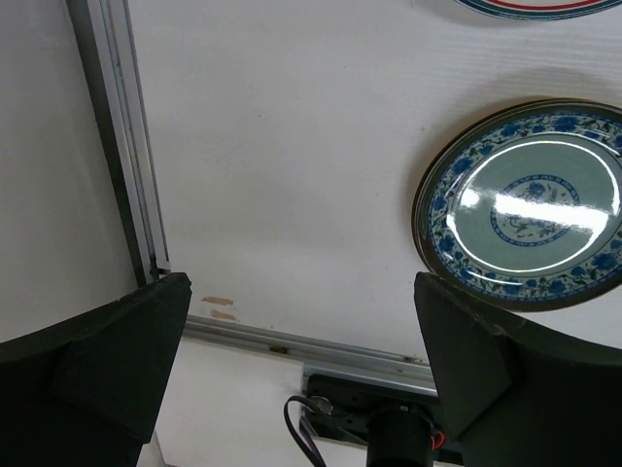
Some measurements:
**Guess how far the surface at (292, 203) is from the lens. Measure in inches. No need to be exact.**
12 in

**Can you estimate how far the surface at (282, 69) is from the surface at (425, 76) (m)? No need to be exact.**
0.09 m

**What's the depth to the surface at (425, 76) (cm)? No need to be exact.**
23 cm

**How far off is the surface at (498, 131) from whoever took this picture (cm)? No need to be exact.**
22 cm

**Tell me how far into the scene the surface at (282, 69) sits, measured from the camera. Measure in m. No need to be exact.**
0.24 m

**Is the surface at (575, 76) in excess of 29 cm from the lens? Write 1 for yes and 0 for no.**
0

